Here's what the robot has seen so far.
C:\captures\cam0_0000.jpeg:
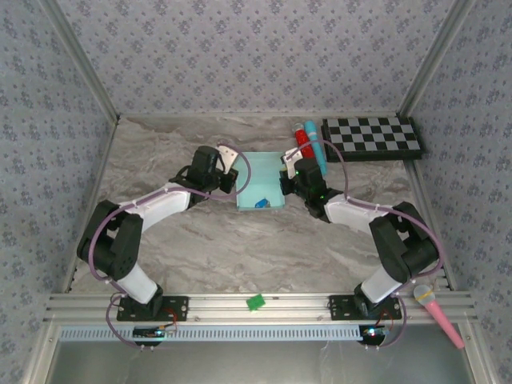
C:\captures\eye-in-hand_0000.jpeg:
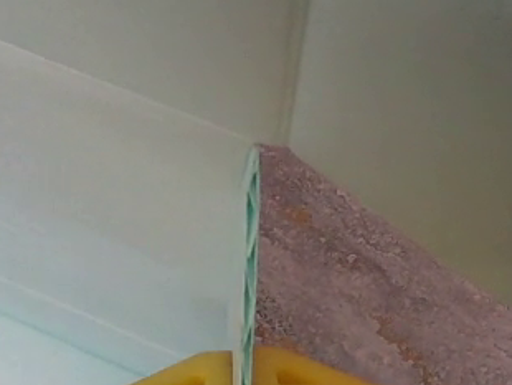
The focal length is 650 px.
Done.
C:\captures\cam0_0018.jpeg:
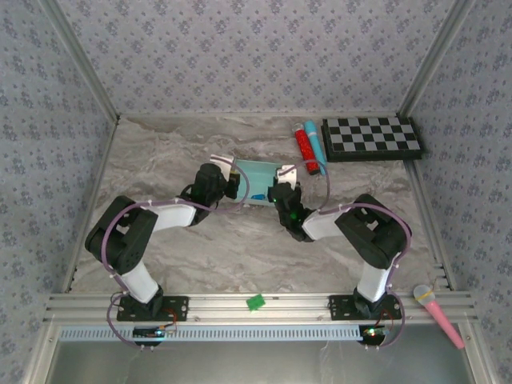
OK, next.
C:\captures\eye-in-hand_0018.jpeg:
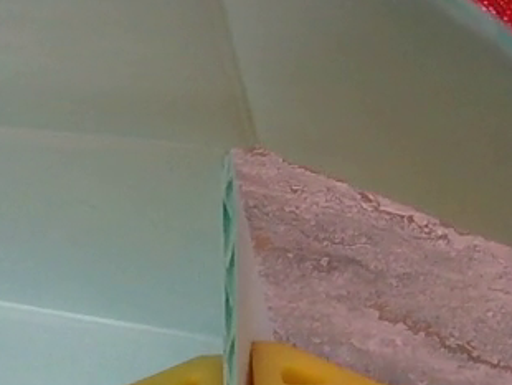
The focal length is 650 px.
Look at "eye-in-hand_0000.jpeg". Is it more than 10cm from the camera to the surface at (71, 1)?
No.
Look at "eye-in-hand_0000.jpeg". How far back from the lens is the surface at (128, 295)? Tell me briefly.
Depth: 14.6cm.
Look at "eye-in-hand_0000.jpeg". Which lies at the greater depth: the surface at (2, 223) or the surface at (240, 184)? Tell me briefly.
I think the surface at (2, 223).
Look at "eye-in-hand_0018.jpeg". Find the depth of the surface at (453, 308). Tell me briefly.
Roughly 21.1cm.
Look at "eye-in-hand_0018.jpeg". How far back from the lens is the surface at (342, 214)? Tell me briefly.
23.8cm.
